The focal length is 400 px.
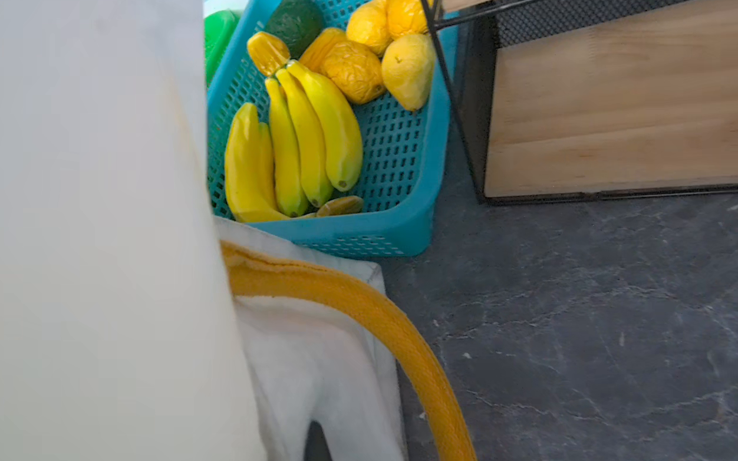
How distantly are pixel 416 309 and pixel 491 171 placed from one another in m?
0.119

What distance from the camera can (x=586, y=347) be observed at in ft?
0.883

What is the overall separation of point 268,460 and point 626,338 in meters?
0.252

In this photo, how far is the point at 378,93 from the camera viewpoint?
42.9 centimetres

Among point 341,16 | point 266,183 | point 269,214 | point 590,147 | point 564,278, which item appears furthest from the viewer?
point 341,16

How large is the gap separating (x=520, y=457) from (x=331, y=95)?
0.331m

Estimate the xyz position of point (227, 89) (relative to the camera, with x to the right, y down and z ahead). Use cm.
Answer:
(-15.9, -14.7, 41.6)

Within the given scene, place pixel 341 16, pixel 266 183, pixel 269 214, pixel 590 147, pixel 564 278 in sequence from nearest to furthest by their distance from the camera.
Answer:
pixel 564 278, pixel 590 147, pixel 269 214, pixel 266 183, pixel 341 16

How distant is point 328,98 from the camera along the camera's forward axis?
1.360ft

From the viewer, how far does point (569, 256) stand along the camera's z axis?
0.298m

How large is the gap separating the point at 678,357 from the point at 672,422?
0.033m

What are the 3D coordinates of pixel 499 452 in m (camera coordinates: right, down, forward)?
(0.075, 0.124, 0.257)

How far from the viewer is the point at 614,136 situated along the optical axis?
12.40 inches

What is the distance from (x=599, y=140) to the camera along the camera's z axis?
318 millimetres

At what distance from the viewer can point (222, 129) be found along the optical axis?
405 mm

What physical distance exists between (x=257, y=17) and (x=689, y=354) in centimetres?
48.6

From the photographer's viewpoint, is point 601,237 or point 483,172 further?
point 483,172

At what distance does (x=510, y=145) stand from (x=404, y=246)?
0.385 ft

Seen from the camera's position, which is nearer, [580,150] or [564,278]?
[564,278]

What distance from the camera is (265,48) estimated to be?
38.4 centimetres

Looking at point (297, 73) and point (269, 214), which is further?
point (297, 73)

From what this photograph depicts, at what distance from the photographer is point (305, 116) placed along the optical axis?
1.377ft

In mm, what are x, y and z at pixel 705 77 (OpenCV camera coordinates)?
(220, -97, 312)
